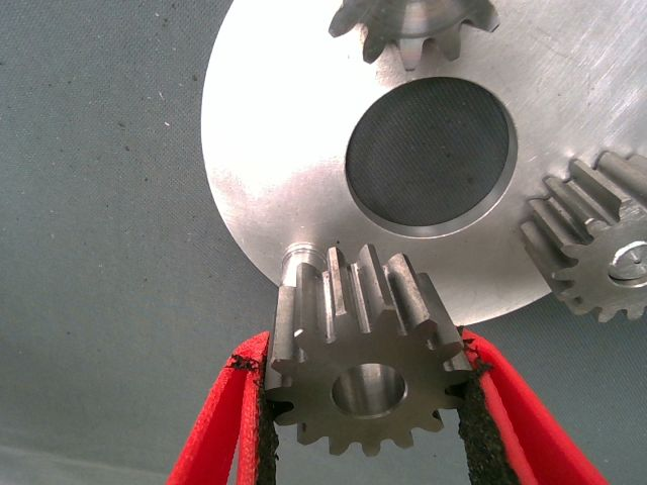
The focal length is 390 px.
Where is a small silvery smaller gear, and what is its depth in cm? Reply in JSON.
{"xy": [584, 232], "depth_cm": 9.8}
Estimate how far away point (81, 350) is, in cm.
17.9
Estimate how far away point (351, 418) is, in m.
0.082
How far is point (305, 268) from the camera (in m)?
0.093
